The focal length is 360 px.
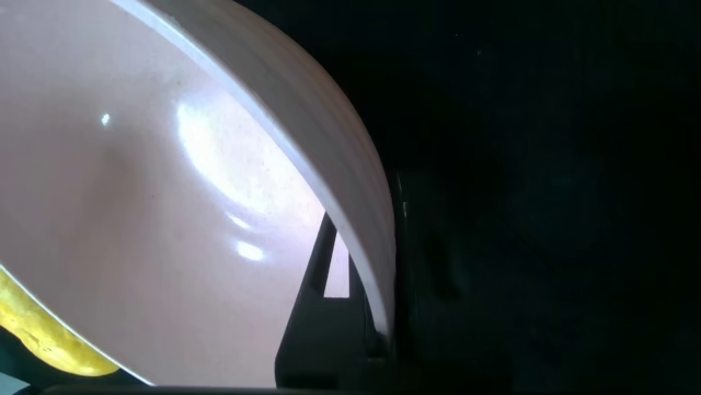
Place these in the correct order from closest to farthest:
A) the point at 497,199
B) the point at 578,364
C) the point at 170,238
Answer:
the point at 497,199, the point at 578,364, the point at 170,238

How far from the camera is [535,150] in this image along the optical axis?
11.8 centimetres

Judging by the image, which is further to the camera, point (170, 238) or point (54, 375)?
point (54, 375)

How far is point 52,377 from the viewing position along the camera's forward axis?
1.306ft

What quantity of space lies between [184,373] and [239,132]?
13.2 centimetres

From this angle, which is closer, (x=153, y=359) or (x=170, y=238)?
(x=153, y=359)

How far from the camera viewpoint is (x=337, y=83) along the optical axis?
12.8 centimetres

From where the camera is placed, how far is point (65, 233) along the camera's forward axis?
0.190 metres

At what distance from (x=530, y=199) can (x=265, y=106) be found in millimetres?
98

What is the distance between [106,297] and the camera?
19.7 centimetres

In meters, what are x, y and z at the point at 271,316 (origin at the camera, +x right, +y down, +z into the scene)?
(-0.043, 0.065, 0.200)

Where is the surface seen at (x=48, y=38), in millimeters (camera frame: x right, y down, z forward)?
(-132, -72, 155)

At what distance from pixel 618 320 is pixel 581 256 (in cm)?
3.5

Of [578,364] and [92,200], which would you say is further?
[92,200]

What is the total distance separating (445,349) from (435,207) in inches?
2.51

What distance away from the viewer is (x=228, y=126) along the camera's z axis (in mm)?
190

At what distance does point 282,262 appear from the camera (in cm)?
20.9

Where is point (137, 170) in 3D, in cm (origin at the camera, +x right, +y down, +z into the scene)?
(-12.2, -1.8, 20.5)

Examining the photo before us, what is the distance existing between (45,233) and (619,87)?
25.5 centimetres

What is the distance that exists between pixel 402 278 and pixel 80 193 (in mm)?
186

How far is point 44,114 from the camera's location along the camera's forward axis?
175mm

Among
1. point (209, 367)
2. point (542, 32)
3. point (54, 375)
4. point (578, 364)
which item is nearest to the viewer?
point (542, 32)

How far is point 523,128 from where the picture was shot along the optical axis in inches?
4.54
